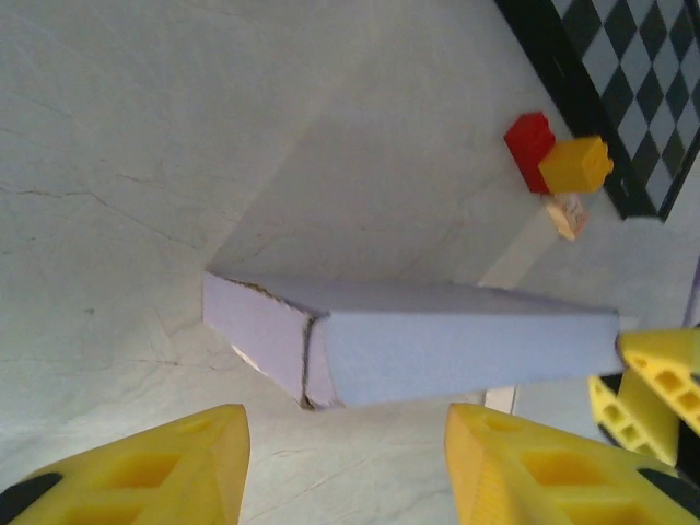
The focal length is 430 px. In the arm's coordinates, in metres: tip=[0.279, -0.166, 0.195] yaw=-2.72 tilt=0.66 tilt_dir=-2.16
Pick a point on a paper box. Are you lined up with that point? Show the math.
Paper box: at (341, 343)
Where the gripper would land if lowered vertically: (170, 297)
Error right in the image ≈ 0.024 m
Error up in the image ≈ 0.005 m, after correcting for the viewing angle (in raw pixels, the point is below the landing spot)
Image right, in the arm's axes = (cos(yaw), sin(yaw)) = (cos(-2.72), sin(-2.72)) = (-0.912, -0.409)
Image up, in the arm's axes = (-sin(yaw), cos(yaw)) = (0.409, -0.912)
Move = error right × image right + error up × image up = 0.024 × (-0.912, -0.409) + 0.005 × (0.409, -0.912) = (-0.020, -0.014) m
New position = tip + move = (0.279, -0.166) + (-0.020, -0.014) = (0.259, -0.180) m
Distance to move = √((-0.020)² + (-0.014)²) = 0.024 m
Lined up (within 0.02 m)? 0.024 ≥ 0.02, so no
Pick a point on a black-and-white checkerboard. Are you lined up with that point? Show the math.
Black-and-white checkerboard: at (638, 49)
Where the gripper would land if lowered vertically: (170, 297)
Error right in the image ≈ 0.391 m
Error up in the image ≈ 0.188 m
Image right, in the arm's axes = (cos(yaw), sin(yaw)) = (cos(-2.72), sin(-2.72)) = (-0.912, -0.409)
Image up, in the arm's axes = (-sin(yaw), cos(yaw)) = (0.409, -0.912)
Move = error right × image right + error up × image up = 0.391 × (-0.912, -0.409) + 0.188 × (0.409, -0.912) = (-0.280, -0.331) m
New position = tip + move = (0.279, -0.166) + (-0.280, -0.331) = (-0.001, -0.497) m
Distance to move = √((-0.280)² + (-0.331)²) = 0.434 m
Lined up (within 0.02 m)? 0.434 ≥ 0.02, so no
